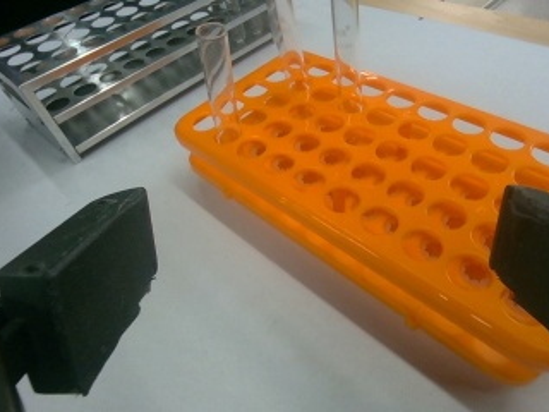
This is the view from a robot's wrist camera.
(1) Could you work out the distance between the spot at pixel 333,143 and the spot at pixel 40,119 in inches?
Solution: 9.0 inches
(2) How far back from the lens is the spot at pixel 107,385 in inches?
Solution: 7.6 inches
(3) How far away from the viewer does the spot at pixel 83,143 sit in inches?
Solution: 12.4 inches
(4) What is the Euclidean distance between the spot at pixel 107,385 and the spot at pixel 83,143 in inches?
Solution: 7.9 inches
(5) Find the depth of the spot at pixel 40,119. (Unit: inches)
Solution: 11.5 inches
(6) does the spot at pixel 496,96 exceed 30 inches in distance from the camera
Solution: no
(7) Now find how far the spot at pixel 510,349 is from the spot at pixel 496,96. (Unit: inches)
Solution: 9.4 inches
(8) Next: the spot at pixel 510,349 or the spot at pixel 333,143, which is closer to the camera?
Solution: the spot at pixel 510,349
